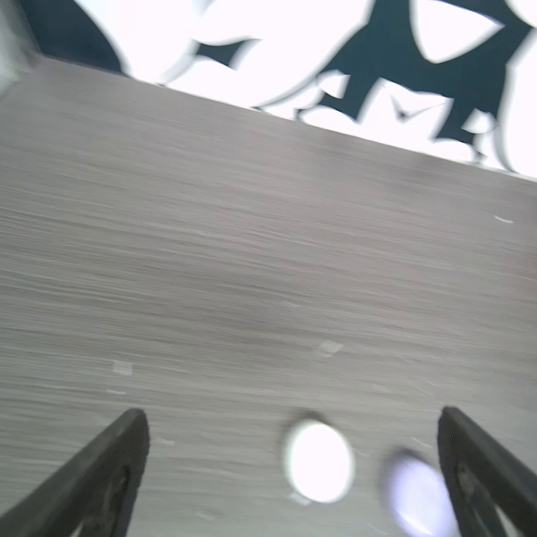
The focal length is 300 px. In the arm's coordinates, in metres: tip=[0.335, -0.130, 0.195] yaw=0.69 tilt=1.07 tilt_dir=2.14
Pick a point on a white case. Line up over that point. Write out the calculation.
White case: at (319, 460)
Going straight down, the gripper lands at: (238, 457)
Gap right in the image ≈ 0.062 m
Gap up in the image ≈ -0.002 m
Image right, in the arm's axes = (cos(yaw), sin(yaw)) = (cos(0.69), sin(0.69)) = (0.771, 0.637)
Image up, in the arm's axes = (-sin(yaw), cos(yaw)) = (-0.637, 0.771)
Move = gap right · image right + gap up · image up = 0.062 · (0.771, 0.637) + (-0.002) · (-0.637, 0.771) = (0.049, 0.038) m
New position = tip + move = (0.335, -0.130) + (0.049, 0.038) = (0.384, -0.092) m
Length of the move = √(0.049² + 0.038²) = 0.062 m
Lined up before the move (within 0.02 m)? 0.062 ≥ 0.02, so no
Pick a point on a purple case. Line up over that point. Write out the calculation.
Purple case: at (418, 495)
Going straight down, the gripper lands at: (238, 457)
Gap right in the image ≈ 0.149 m
Gap up in the image ≈ -0.025 m
Image right, in the arm's axes = (cos(yaw), sin(yaw)) = (cos(0.69), sin(0.69)) = (0.771, 0.637)
Image up, in the arm's axes = (-sin(yaw), cos(yaw)) = (-0.637, 0.771)
Move = gap right · image right + gap up · image up = 0.149 · (0.771, 0.637) + (-0.025) · (-0.637, 0.771) = (0.131, 0.076) m
New position = tip + move = (0.335, -0.130) + (0.131, 0.076) = (0.466, -0.054) m
Length of the move = √(0.131² + 0.076²) = 0.151 m
Lined up before the move (within 0.02 m)? 0.151 ≥ 0.02, so no
